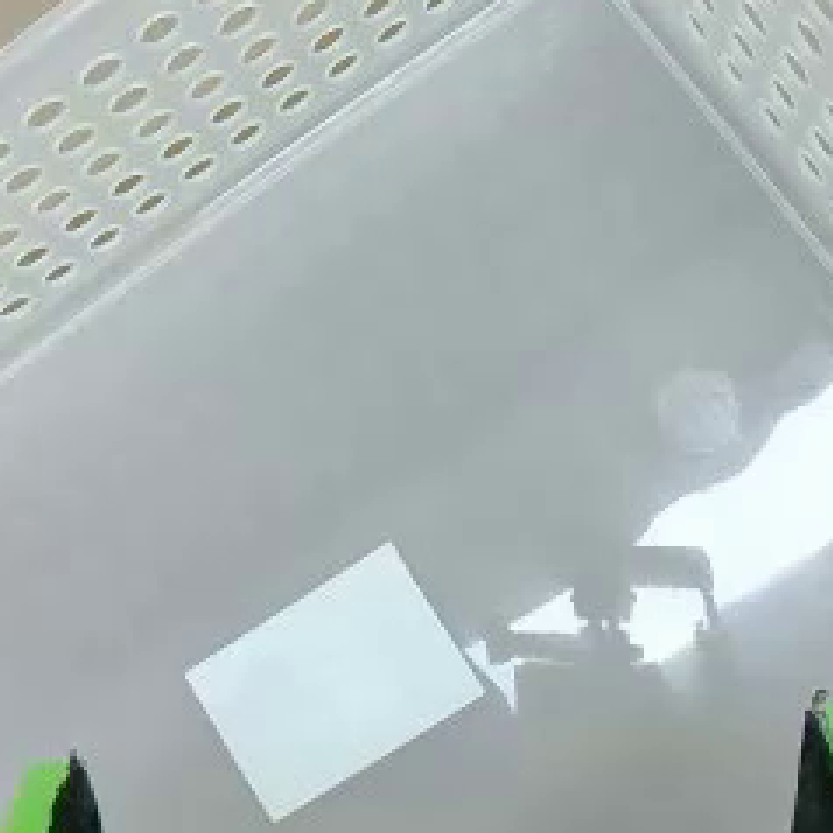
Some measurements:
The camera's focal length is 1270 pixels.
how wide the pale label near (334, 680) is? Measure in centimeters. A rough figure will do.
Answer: 3 centimeters
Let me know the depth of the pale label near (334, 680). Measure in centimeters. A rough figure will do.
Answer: 24 centimeters
